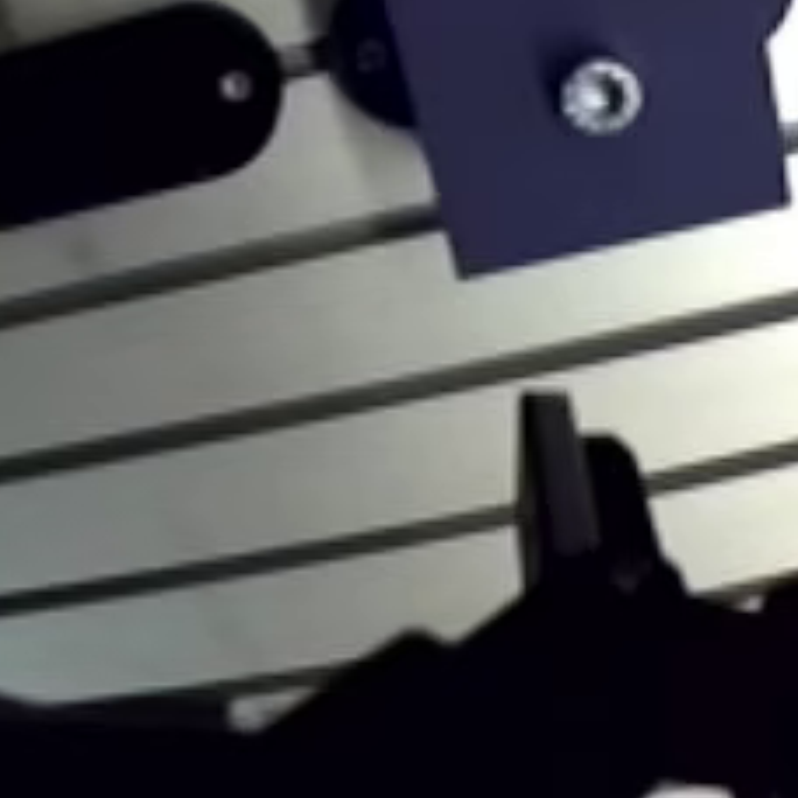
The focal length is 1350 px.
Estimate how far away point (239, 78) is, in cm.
33.1
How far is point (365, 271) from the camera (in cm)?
36.5
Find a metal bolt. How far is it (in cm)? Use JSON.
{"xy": [600, 96], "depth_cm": 26.7}
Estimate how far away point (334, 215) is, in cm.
35.7
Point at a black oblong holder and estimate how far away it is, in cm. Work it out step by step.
Pixel: (117, 113)
Endpoints: (70, 38), (116, 199)
Size in the image = √((116 − 70)² + (199 − 38)²) = 167 px
True size ≈ 4.3 cm
Depth = focal length × true size ÷ size in the image = 1350 × 4.3 ÷ 167 = 34.8 cm
